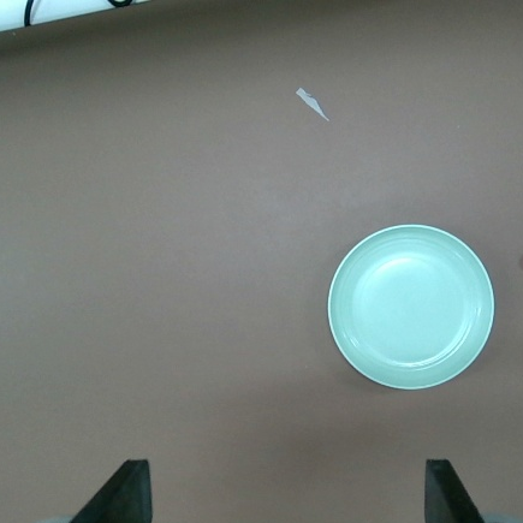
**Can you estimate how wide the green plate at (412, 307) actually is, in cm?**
19.9 cm, roughly.

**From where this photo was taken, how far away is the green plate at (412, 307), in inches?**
Somewhere near 22.6 in.

